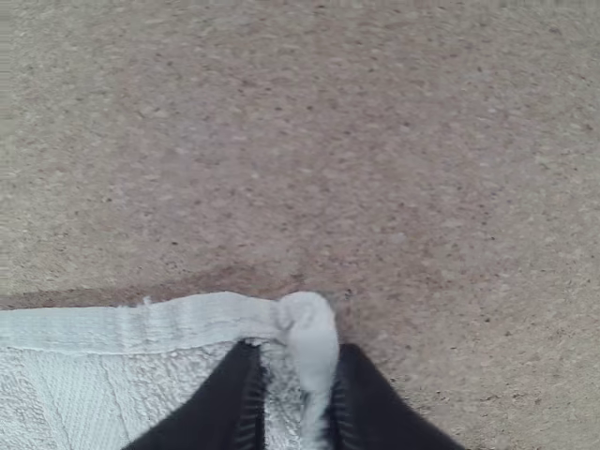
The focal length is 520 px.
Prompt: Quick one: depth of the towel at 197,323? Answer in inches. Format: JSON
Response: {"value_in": 4}

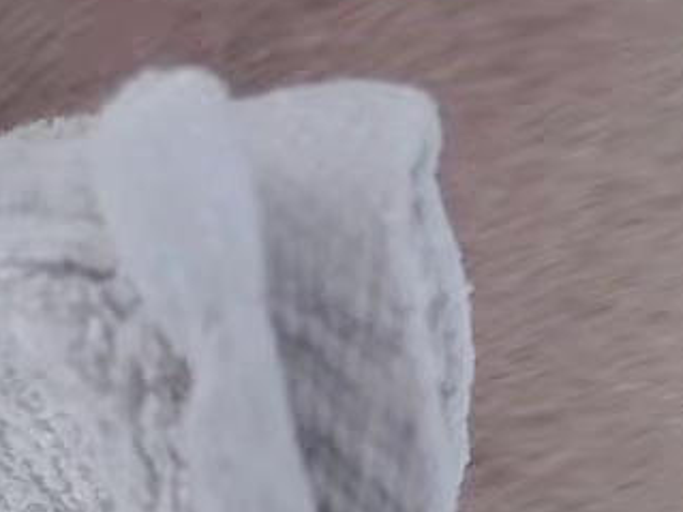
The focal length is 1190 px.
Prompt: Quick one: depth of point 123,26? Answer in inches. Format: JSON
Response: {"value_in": 5}

